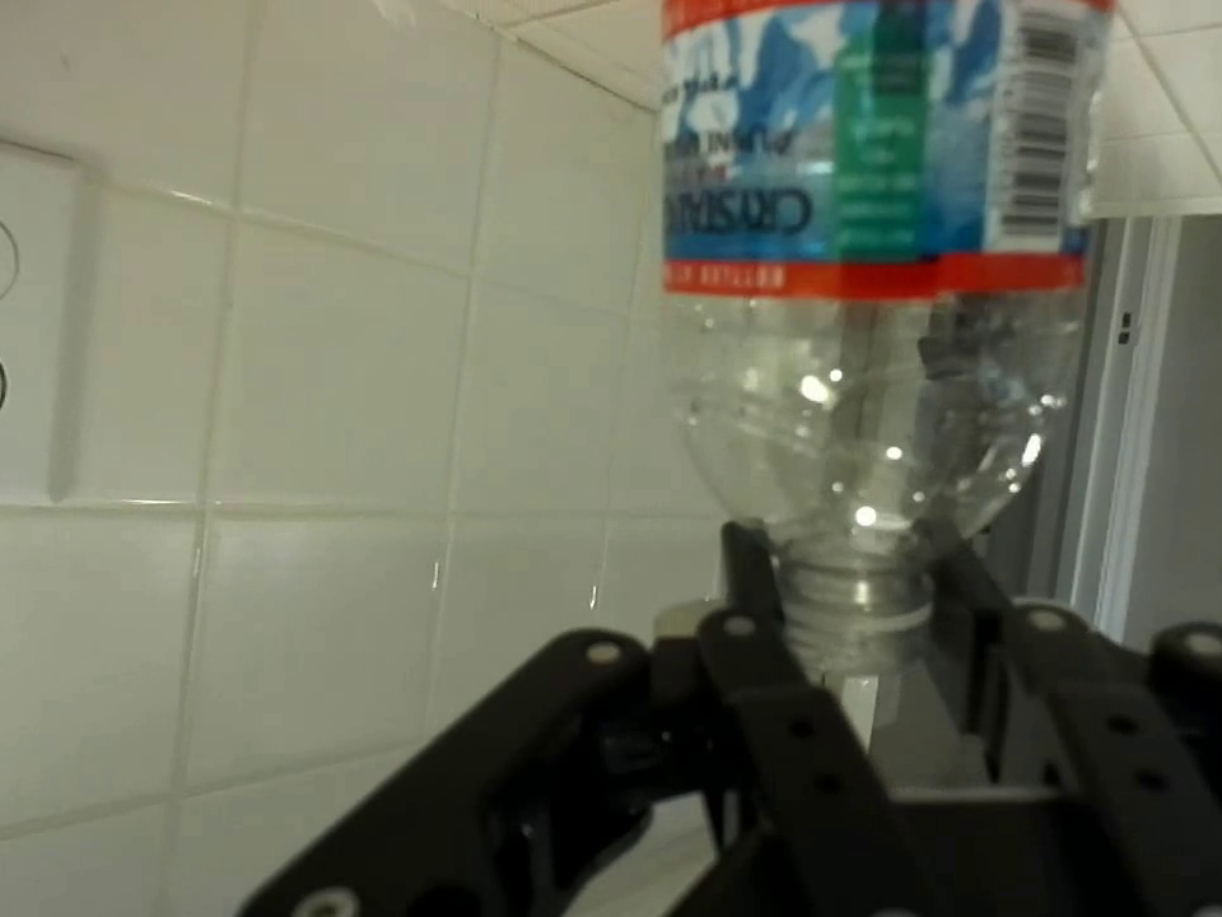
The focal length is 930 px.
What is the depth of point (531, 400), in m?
0.474
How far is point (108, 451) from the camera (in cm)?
32.7
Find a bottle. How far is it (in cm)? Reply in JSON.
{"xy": [877, 119], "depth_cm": 10.9}
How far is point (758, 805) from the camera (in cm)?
8.9
